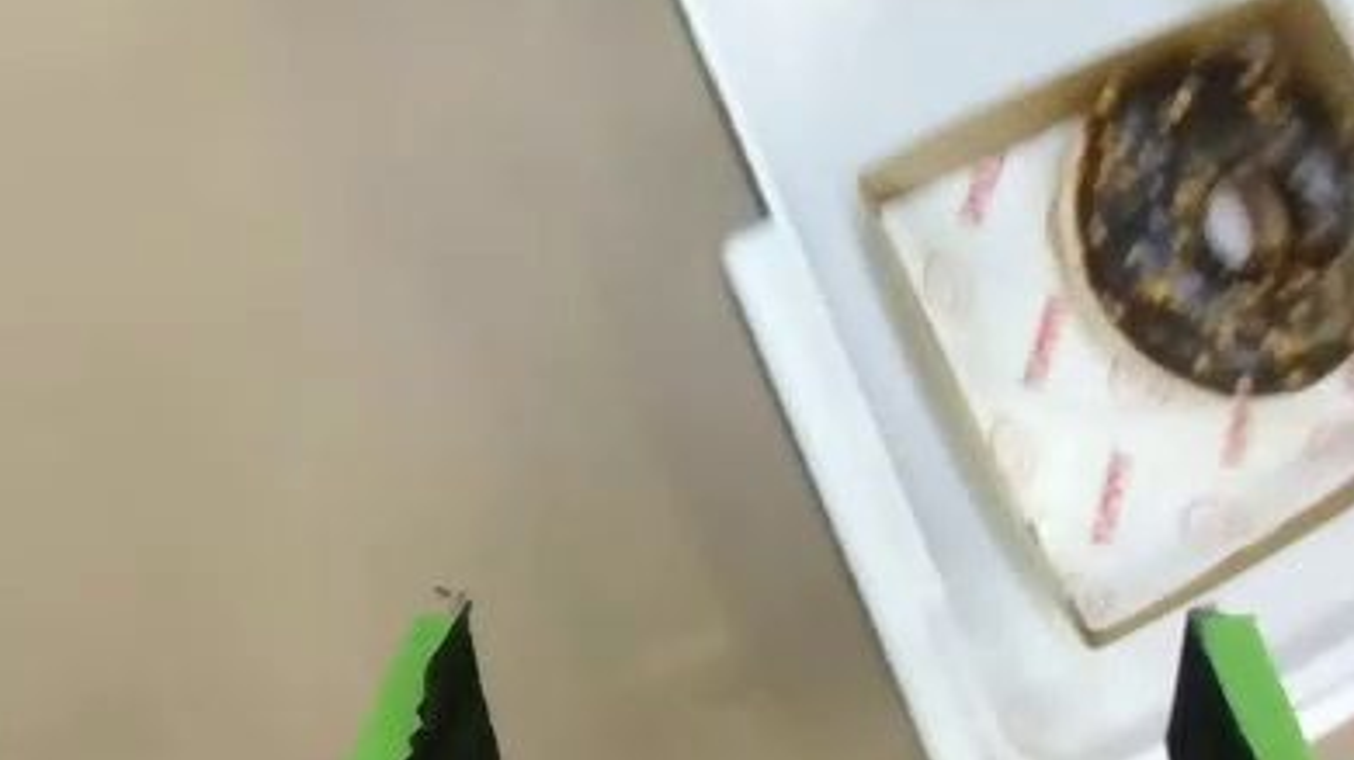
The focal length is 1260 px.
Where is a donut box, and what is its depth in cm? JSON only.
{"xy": [1143, 484], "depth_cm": 32.2}
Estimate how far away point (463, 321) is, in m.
0.31
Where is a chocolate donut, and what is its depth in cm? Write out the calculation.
Position in the image: (1237, 234)
Edge pixels: (1186, 64), (1292, 391)
Apparent size = √((1292 − 1186)² + (391 − 64)²) = 344 px
Real size ≈ 8.7 cm
Depth = focal length × real size / apparent size = 1260 × 8.7 / 344 = 31.9 cm
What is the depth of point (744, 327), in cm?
32.2
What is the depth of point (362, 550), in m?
0.30
